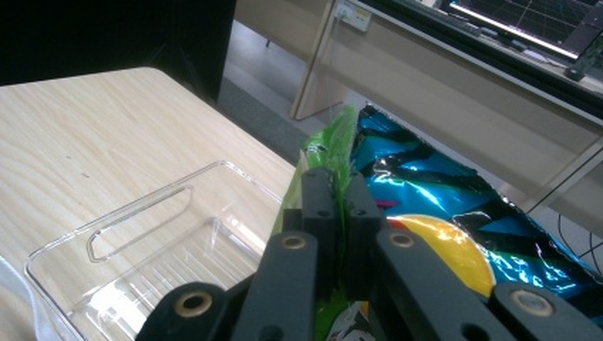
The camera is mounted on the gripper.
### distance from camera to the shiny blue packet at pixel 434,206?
It's 13.2 centimetres away.

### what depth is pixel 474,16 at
The depth is 142.8 centimetres.

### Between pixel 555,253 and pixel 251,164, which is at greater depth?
Pixel 251,164 is the more distant one.

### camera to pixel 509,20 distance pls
I'd say 136.2 centimetres.

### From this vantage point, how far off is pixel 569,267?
The camera is 10.9 centimetres from pixel 569,267.

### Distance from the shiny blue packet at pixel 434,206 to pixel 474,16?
The distance is about 166.7 centimetres.

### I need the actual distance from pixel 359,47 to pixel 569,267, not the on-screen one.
142.5 centimetres

